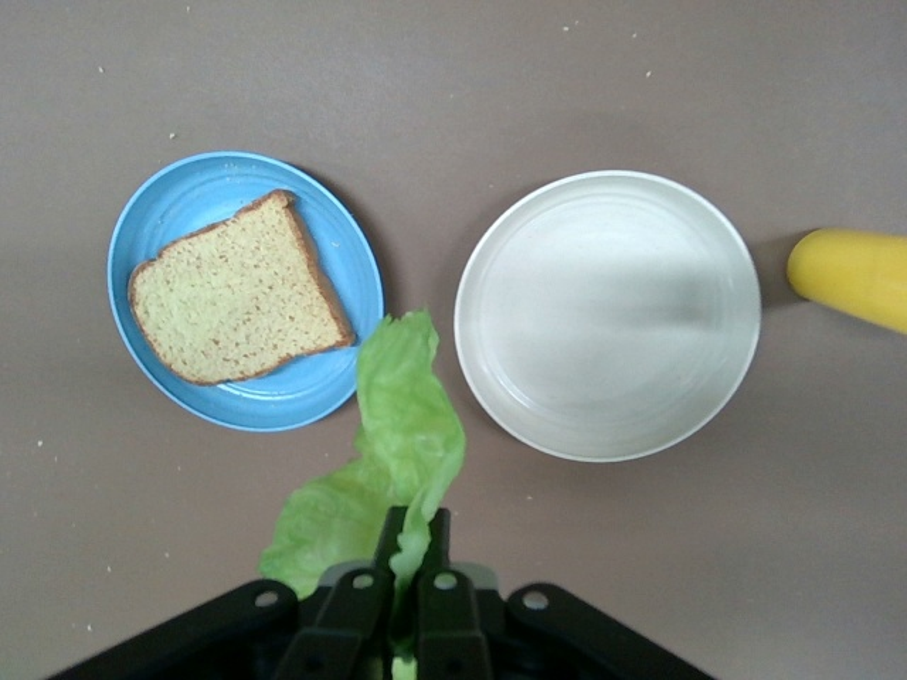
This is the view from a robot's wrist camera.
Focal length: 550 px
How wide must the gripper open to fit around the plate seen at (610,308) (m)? Looks like 0.198 m.
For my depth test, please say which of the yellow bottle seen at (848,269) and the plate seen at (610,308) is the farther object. The plate.
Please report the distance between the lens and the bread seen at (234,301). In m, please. It's 0.387 m away.
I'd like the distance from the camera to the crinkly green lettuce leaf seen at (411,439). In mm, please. It's 160 mm away.
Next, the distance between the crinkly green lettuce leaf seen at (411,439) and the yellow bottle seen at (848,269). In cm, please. approx 27.8 cm
